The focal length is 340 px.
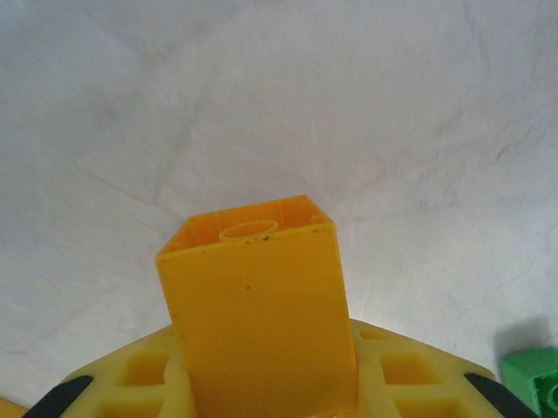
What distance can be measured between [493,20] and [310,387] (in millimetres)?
214

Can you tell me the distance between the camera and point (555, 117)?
18.9 centimetres

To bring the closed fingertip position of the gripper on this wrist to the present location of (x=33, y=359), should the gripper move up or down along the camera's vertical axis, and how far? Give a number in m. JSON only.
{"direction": "down", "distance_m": 0.036}

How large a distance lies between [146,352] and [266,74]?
0.143 meters

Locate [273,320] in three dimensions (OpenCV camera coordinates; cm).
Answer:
(0.0, 1.9, 5.9)

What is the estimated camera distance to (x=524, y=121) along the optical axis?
0.187 metres

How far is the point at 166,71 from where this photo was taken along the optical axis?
0.166 metres

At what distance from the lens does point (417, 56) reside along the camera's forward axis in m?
0.180

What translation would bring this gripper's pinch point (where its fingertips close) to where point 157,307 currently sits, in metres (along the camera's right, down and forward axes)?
(-0.058, 0.013, 0.074)

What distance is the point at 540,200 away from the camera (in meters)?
0.188

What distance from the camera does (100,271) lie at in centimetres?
16.4

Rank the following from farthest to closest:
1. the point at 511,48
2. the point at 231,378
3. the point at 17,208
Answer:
the point at 511,48, the point at 17,208, the point at 231,378

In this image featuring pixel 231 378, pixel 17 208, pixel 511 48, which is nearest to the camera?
pixel 231 378

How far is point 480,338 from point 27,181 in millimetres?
245

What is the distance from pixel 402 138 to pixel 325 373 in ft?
0.481

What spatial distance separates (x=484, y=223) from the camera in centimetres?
18.5

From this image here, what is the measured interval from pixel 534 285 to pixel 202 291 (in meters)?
0.207

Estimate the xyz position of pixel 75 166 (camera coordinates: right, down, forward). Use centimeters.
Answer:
(-9.5, -2.1, 16.2)

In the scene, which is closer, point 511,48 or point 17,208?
point 17,208

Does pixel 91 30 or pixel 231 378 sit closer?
pixel 231 378

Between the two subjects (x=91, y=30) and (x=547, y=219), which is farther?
(x=547, y=219)

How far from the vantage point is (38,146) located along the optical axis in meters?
0.160

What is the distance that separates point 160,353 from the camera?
7.0 centimetres

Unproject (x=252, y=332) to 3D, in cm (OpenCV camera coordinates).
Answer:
(-0.4, 2.1, 5.9)

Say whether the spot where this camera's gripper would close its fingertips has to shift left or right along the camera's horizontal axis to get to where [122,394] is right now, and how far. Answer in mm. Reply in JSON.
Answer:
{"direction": "left", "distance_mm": 26}

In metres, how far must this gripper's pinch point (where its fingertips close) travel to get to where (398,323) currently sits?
0.111

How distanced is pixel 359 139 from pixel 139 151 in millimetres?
111
